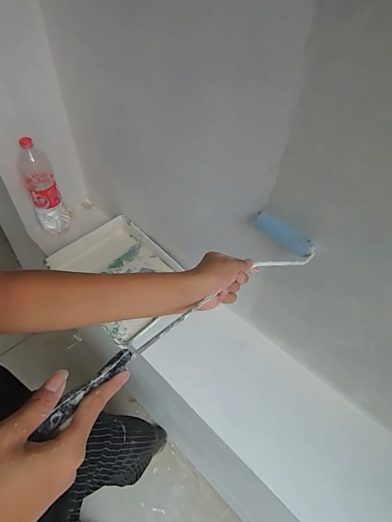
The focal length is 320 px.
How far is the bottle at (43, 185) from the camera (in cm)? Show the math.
Opposite edges: (23, 136), (60, 233)
True span ≈ 30.8 cm
Apparent span = sqrt((60 - 23)^2 + (233 - 136)^2) = 104 px
Distance from the camera = focal length * true span / apparent span = 320 * 30.8 / 104 = 94.8 cm
